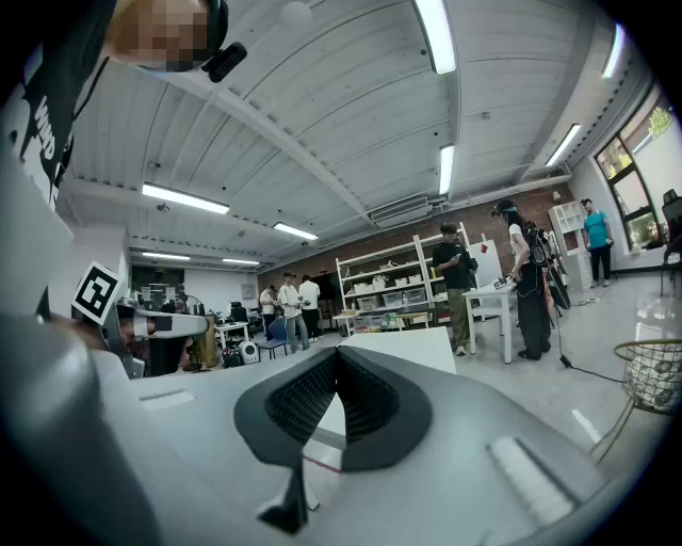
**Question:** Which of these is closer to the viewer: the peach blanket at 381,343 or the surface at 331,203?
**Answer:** peach blanket not found

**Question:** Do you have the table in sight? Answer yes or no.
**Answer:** yes

